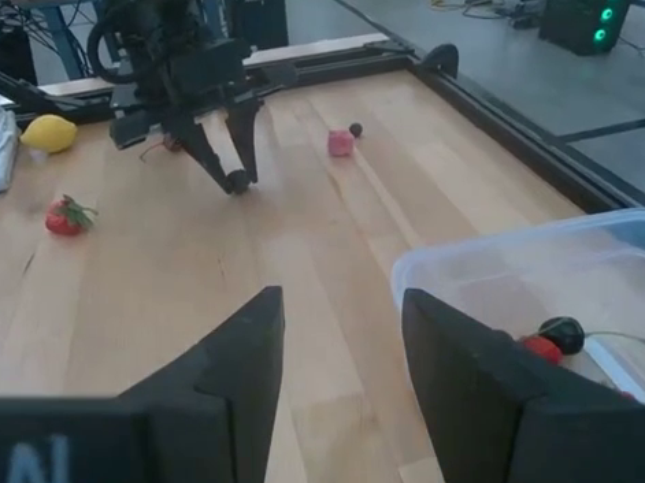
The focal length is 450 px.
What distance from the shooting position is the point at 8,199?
0.452 metres

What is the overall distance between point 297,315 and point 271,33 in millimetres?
2466

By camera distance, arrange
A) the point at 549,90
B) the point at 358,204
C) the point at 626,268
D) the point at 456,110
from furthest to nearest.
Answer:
the point at 549,90 → the point at 456,110 → the point at 358,204 → the point at 626,268

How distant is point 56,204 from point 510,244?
38.1 cm

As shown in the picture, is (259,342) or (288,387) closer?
(259,342)

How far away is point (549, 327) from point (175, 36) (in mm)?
341

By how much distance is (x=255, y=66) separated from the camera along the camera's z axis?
2.211 ft

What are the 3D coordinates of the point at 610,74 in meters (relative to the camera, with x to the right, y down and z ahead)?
(1.721, -1.001, 2.708)

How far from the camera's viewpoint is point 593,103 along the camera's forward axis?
2427 mm

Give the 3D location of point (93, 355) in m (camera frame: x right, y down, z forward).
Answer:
(-0.156, 0.078, 0.296)

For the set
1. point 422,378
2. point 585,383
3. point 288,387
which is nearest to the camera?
point 585,383

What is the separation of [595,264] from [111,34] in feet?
1.463

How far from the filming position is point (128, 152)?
51.4 centimetres

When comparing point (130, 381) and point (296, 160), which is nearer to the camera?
point (130, 381)

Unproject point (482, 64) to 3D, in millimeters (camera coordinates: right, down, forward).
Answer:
(1047, -1156, 2939)

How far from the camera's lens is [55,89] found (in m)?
0.676

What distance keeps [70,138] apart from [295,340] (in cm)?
41.4

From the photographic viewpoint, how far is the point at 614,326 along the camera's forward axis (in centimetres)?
29.6

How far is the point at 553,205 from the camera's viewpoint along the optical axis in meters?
0.399

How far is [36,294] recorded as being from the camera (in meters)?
0.343

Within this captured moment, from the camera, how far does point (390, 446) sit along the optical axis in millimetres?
241

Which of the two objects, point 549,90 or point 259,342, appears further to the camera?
point 549,90

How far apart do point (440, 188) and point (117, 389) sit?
0.321 metres
